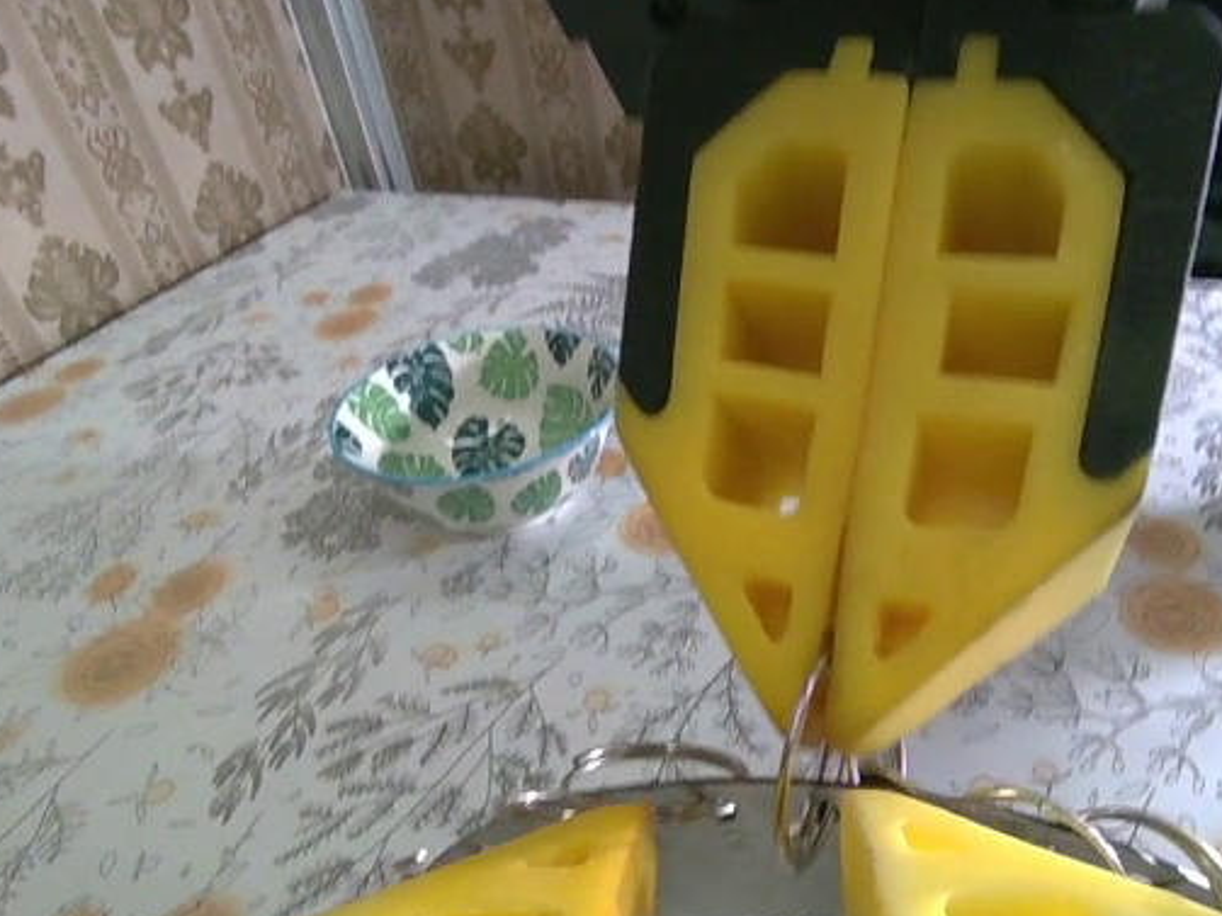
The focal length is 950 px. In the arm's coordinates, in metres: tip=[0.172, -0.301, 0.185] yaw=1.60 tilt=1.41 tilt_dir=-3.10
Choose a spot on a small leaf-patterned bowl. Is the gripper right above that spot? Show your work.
Small leaf-patterned bowl: at (482, 423)
Going straight down, the gripper lands at: (754, 880)
Gap right in the image ≈ -0.134 m
Gap up in the image ≈ 0.328 m
Image right, in the arm's axes = (cos(yaw), sin(yaw)) = (cos(1.60), sin(1.60)) = (-0.029, 1.000)
Image up, in the arm's axes = (-sin(yaw), cos(yaw)) = (-1.000, -0.029)
Move = gap right × image right + gap up × image up = -0.134 × (-0.029, 1.000) + 0.328 × (-1.000, -0.029) = (-0.324, -0.144) m
Target = tip + move = (0.172, -0.301) + (-0.324, -0.144) = (-0.152, -0.445) m
Length of the move = √((-0.324)² + (-0.144)²) = 0.355 m
Lined up (within 0.02 m)? 0.355 ≥ 0.02, so no
